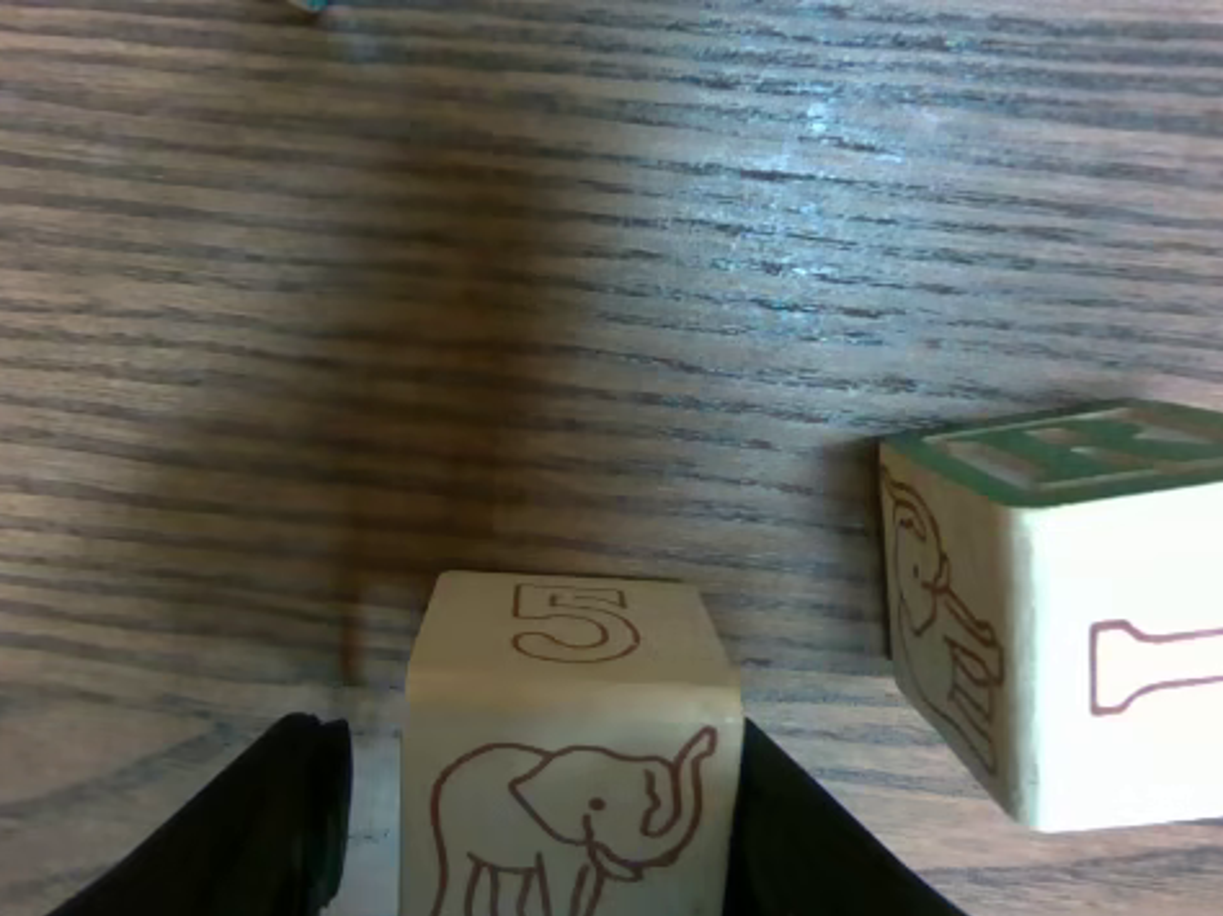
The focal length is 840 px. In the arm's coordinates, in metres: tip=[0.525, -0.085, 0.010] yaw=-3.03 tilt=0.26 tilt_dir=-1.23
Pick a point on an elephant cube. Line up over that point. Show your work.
Elephant cube: at (576, 713)
Going straight down, the gripper lands at: (488, 762)
Error right in the picture: about 0.009 m
Error up in the picture: about 0.016 m
Picture right, in the arm's axes = (cos(yaw), sin(yaw)) = (cos(-3.03), sin(-3.03)) = (-0.994, -0.111)
Picture up, in the arm's axes = (-sin(yaw), cos(yaw)) = (0.111, -0.994)
Move = error right * picture right + error up * picture up = 0.009 * (-0.994, -0.111) + 0.016 * (0.111, -0.994) = (-0.007, -0.017) m
New position = tip + move = (0.525, -0.085) + (-0.007, -0.017) = (0.518, -0.102) m
Length of the move = sqrt((-0.007)^2 + (-0.017)^2) = 0.018 m
Already lined up (within 0.02 m)? 0.018 < 0.02, so yes
